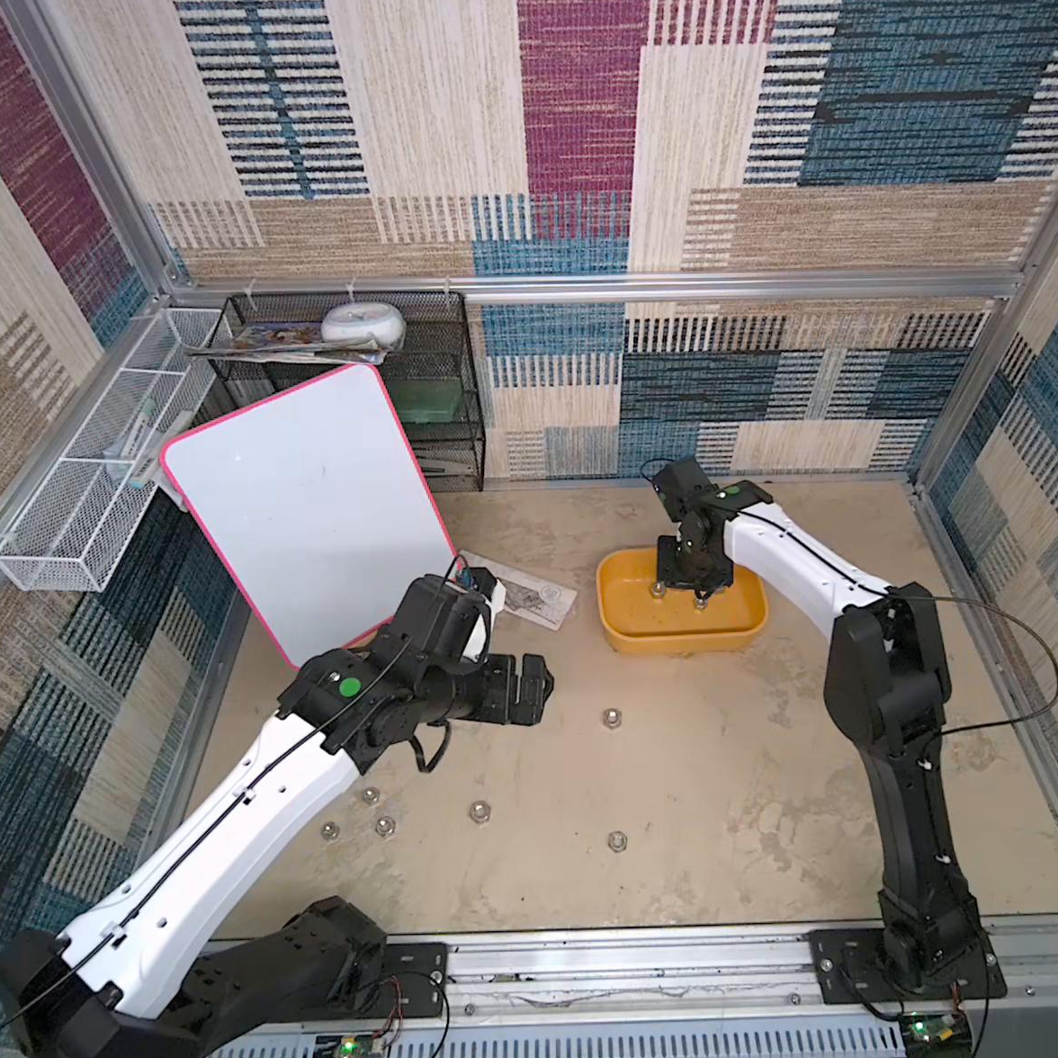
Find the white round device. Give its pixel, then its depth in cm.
(344, 321), 91.5 cm
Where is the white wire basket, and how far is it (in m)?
(67, 534), 0.714 m
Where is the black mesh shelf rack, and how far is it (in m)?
(264, 353), 0.807 m
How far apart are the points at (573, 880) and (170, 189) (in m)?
0.987
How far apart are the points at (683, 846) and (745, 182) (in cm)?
83.8
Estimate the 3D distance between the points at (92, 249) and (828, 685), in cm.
96.7
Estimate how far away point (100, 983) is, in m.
0.380
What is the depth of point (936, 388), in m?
1.127
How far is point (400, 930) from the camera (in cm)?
79.5
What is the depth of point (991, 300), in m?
0.992
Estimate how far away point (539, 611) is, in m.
1.052
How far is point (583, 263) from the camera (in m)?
0.952
